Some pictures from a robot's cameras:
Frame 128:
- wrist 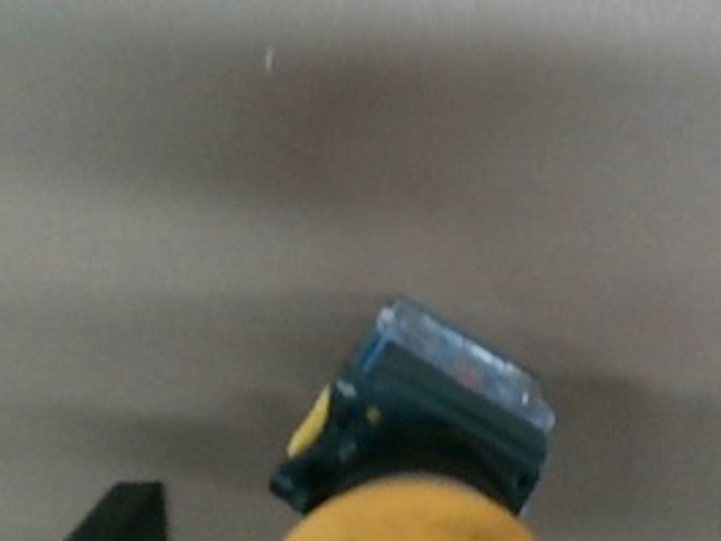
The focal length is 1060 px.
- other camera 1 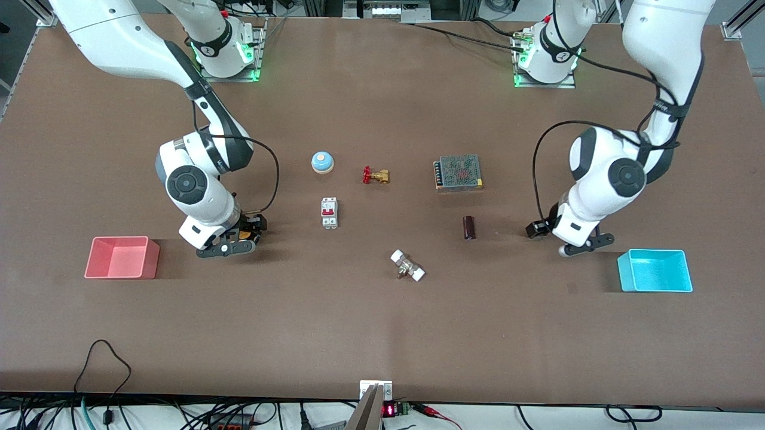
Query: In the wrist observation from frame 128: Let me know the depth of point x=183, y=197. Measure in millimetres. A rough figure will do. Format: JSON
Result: {"value_mm": 203}
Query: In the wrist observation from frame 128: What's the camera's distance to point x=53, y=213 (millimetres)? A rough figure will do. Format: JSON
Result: {"value_mm": 206}
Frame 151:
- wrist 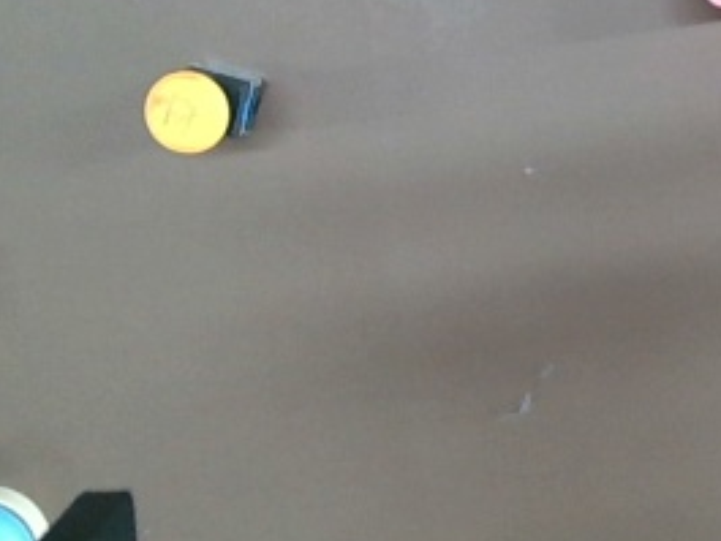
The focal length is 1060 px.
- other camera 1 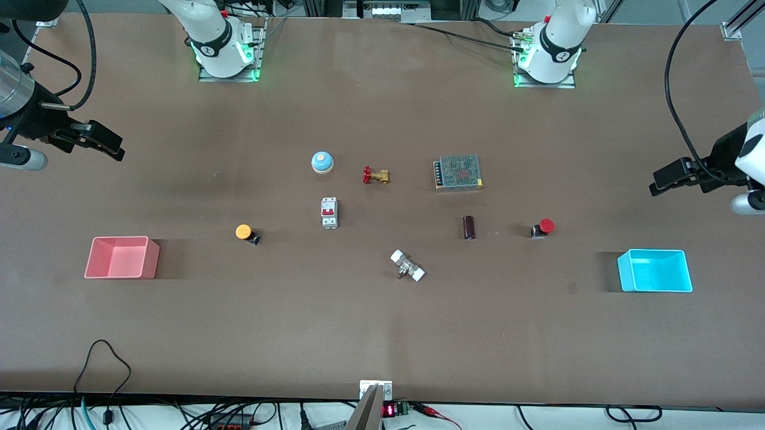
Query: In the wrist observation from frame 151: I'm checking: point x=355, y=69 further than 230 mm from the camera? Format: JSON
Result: {"value": true}
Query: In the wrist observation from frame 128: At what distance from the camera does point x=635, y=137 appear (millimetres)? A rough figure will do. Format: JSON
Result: {"value_mm": 192}
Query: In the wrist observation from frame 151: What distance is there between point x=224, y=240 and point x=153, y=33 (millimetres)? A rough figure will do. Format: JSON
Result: {"value_mm": 118}
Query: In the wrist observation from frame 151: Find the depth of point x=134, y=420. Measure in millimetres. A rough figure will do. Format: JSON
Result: {"value_mm": 635}
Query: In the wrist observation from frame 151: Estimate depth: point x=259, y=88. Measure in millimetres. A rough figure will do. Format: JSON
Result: {"value_mm": 562}
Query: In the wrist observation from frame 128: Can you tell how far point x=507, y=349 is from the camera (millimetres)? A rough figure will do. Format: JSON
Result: {"value_mm": 205}
